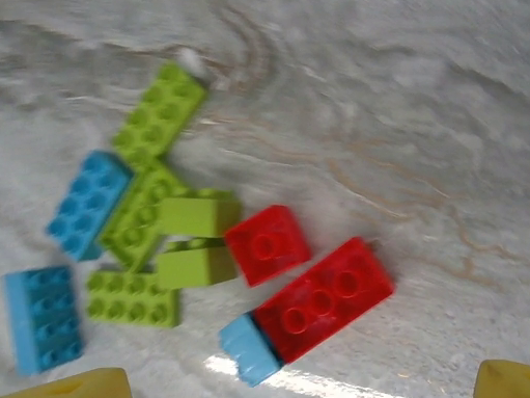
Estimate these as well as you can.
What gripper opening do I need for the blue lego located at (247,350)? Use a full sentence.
From the image, the width of the blue lego located at (247,350) is estimated at 2.1 cm.
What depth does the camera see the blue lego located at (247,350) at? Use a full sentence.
The estimated depth of the blue lego located at (247,350) from the camera is 19.6 cm.
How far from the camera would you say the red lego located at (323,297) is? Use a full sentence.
The red lego located at (323,297) has a depth from the camera of 19.6 cm.
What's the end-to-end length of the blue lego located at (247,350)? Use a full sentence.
The estimate for the length of the blue lego located at (247,350) is 3.1 cm.
